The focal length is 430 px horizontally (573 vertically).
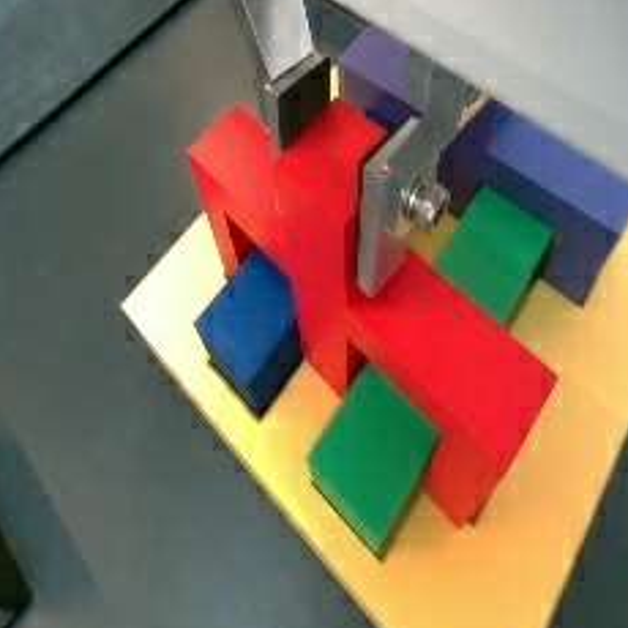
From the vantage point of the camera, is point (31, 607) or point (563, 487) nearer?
point (563, 487)

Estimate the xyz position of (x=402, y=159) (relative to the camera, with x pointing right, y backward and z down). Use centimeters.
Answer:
(2.4, -11.6, -3.1)

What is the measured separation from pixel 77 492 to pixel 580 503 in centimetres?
26.8

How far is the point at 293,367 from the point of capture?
0.212 m

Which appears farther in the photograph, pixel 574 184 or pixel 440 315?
pixel 574 184

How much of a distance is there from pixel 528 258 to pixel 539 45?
0.485ft

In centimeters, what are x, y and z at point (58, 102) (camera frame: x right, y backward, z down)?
(-23.4, -38.8, -14.6)

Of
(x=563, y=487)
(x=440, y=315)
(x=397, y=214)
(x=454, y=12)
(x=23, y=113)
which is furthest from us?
(x=23, y=113)

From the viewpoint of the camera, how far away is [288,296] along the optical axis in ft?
0.654

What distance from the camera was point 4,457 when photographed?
26.9 cm

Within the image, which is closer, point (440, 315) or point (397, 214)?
point (397, 214)

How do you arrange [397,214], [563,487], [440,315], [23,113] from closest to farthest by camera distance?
[397,214], [440,315], [563,487], [23,113]

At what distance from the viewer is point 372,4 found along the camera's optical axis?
79mm

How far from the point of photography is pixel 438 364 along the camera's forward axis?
0.141m

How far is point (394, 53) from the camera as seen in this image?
237 millimetres

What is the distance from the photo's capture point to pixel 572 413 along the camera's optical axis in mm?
193

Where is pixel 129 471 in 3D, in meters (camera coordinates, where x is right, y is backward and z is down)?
(-0.112, -0.257, 0.072)

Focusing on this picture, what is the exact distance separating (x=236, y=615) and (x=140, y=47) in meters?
0.397

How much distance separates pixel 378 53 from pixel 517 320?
13.3 centimetres

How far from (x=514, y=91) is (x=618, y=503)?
230 mm

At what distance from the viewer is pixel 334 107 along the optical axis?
0.147 meters

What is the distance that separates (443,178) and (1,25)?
39.2 cm

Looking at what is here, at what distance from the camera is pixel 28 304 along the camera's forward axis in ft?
1.026
